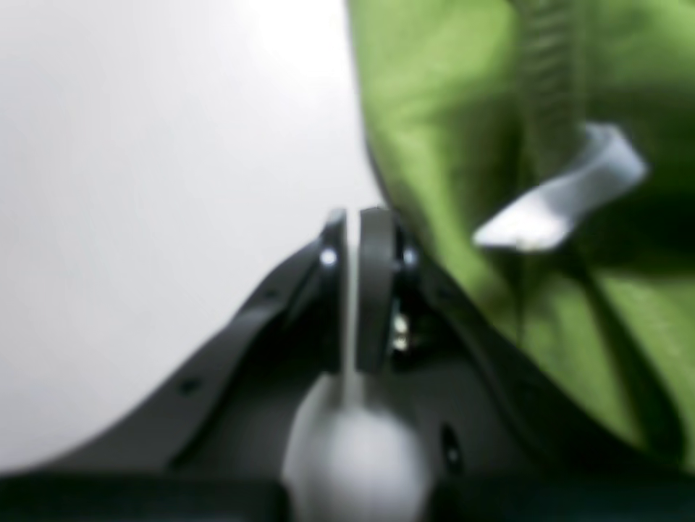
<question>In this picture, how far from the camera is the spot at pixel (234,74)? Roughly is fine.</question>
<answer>13 cm</answer>
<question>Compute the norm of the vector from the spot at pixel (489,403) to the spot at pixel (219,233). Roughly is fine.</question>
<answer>10 cm</answer>
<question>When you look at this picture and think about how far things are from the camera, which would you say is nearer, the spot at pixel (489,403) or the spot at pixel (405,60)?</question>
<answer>The spot at pixel (489,403)</answer>
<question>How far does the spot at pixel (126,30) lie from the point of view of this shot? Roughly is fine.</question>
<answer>13 cm</answer>
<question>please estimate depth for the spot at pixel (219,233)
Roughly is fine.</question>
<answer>13 cm</answer>
